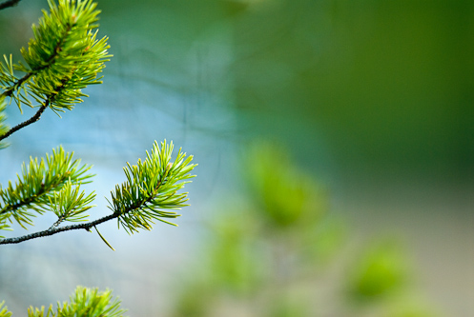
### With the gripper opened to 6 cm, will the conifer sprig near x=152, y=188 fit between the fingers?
No.

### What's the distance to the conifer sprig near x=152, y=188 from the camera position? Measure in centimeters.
Approx. 71.9 cm.

